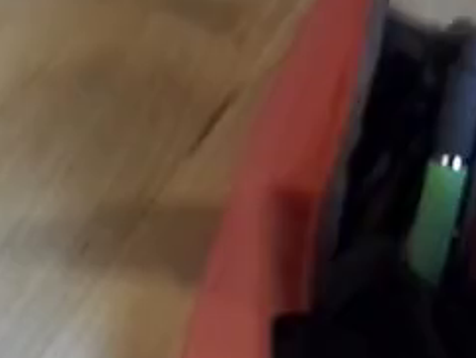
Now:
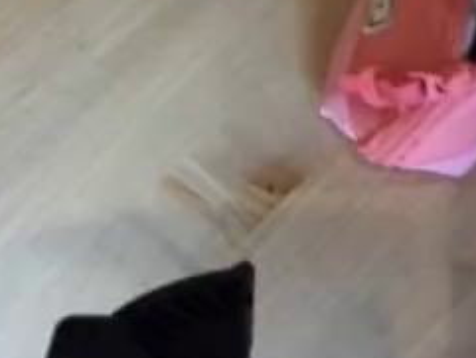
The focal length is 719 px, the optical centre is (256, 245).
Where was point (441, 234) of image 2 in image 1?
out of view
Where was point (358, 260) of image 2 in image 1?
out of view
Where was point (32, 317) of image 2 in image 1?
out of view
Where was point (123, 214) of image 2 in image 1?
out of view
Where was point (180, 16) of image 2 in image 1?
out of view
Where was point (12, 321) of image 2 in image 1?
out of view
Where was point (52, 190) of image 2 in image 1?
out of view
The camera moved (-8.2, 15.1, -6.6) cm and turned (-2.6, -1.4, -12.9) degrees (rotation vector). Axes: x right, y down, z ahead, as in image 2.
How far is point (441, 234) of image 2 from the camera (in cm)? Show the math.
Match in image 1: out of view, so can't triangulate
Depth by eye ≈ 33.5 cm
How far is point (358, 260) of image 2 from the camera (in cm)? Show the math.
Match in image 1: out of view, so can't triangulate
Depth by eye ≈ 33.2 cm
